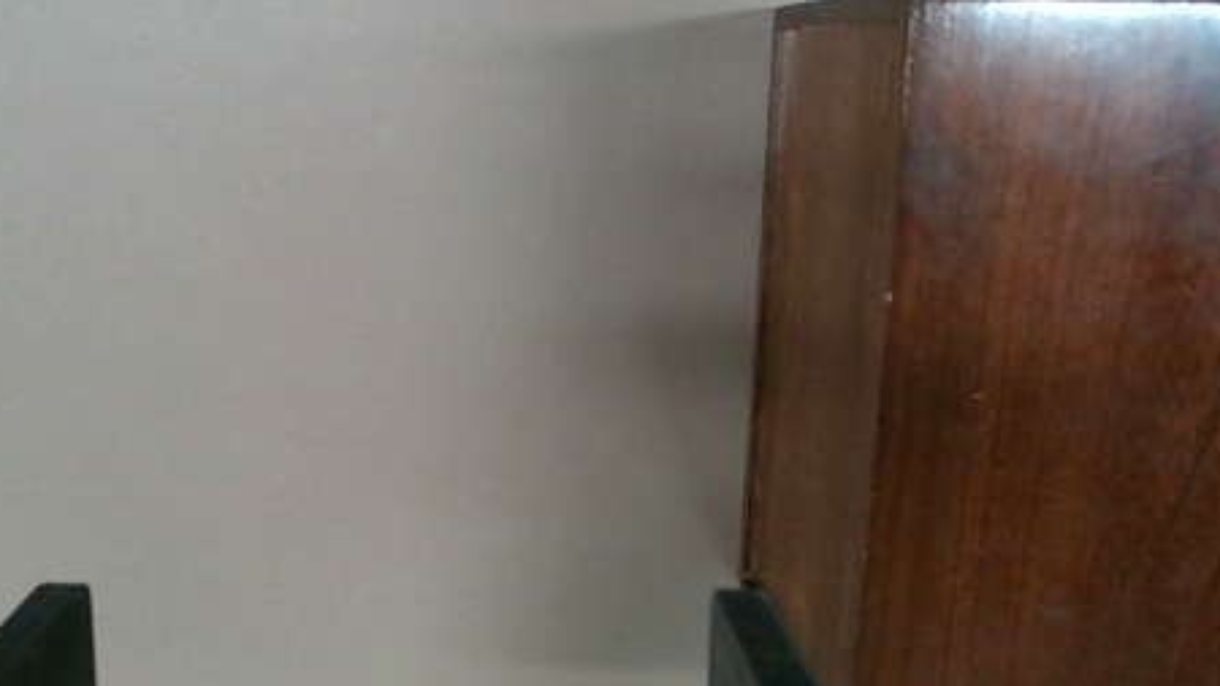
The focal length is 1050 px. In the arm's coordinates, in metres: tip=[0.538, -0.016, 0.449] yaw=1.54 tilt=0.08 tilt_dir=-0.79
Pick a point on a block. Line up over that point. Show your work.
Block: at (1039, 459)
Spot straight below the gripper: (493, 239)
Offset right in the picture ≈ 0.217 m
Offset up in the picture ≈ -0.058 m
Picture right, in the arm's axes = (cos(yaw), sin(yaw)) = (cos(1.54), sin(1.54)) = (0.031, 1.000)
Picture up, in the arm's axes = (-sin(yaw), cos(yaw)) = (-1.000, 0.031)
Move = offset right · picture right + offset up · picture up = 0.217 · (0.031, 1.000) + (-0.058) · (-1.000, 0.031) = (0.065, 0.215) m
Target = tip + move = (0.538, -0.016) + (0.065, 0.215) = (0.603, 0.199) m
Distance to move = √(0.065² + 0.215²) = 0.225 m
Lined up before the move (within 0.02 m)? 0.225 ≥ 0.02, so no
